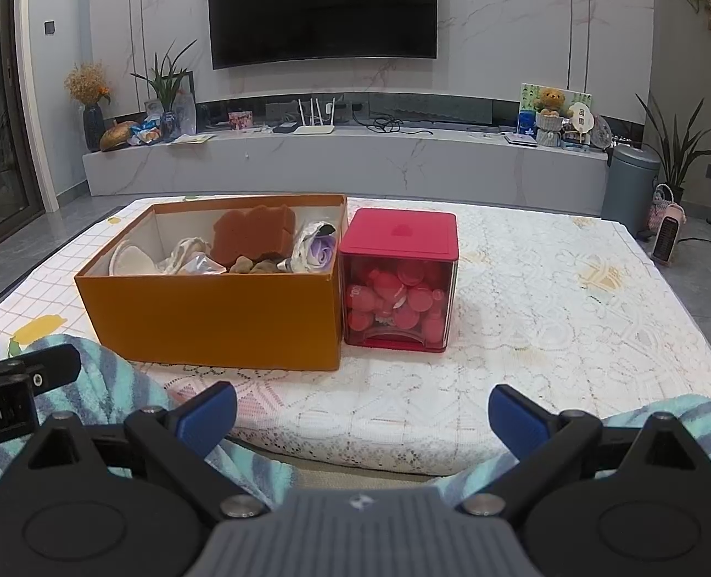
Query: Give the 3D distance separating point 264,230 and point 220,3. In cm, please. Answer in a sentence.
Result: A straight line from point 264,230 to point 220,3 would be 194.3 centimetres long.
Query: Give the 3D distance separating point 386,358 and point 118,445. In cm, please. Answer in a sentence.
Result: A straight line from point 386,358 to point 118,445 would be 37.6 centimetres long.
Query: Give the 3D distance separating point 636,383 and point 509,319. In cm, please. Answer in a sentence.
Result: A straight line from point 636,383 to point 509,319 would be 18.0 centimetres long.
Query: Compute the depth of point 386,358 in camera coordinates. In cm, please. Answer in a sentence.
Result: Looking through the camera, point 386,358 is about 44.1 centimetres away.
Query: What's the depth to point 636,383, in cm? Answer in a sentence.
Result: The range from the camera to point 636,383 is 37.6 centimetres.
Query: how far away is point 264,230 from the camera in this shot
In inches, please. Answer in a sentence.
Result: From where the picture was taken, point 264,230 is about 19.6 inches away.
